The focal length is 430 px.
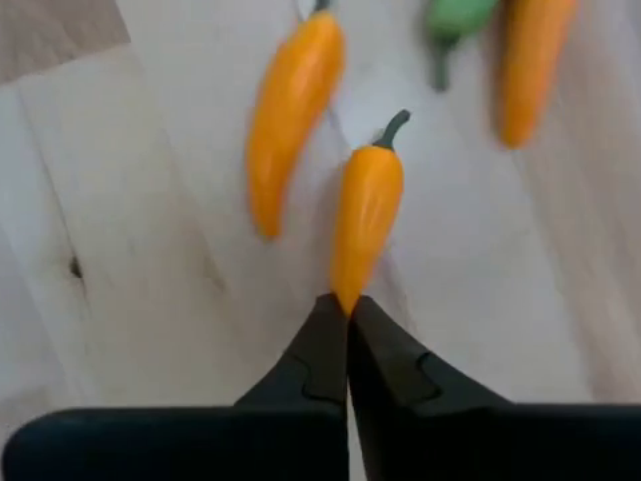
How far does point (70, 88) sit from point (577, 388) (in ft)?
0.520

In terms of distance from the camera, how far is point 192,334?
11.1 centimetres

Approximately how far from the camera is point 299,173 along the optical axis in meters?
0.113

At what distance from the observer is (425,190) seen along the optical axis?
118 mm

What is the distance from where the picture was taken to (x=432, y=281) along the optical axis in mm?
119

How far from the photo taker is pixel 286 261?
0.113 meters

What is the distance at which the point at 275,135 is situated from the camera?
106mm

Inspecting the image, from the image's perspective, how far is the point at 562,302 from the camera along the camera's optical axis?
0.406 feet

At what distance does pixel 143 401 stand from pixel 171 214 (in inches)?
1.92

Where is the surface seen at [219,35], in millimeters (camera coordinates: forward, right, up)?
(110, -26, 52)

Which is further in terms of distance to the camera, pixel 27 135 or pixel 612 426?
pixel 27 135

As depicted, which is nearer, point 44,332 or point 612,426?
point 612,426

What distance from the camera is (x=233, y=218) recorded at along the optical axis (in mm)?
111

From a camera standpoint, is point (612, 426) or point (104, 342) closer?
point (612, 426)

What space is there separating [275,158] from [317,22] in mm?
36

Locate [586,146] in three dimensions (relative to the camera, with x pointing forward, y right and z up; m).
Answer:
(0.123, 0.074, 0.026)

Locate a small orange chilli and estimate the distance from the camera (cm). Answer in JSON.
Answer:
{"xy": [367, 201], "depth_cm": 10.0}

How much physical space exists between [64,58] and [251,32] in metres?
0.047
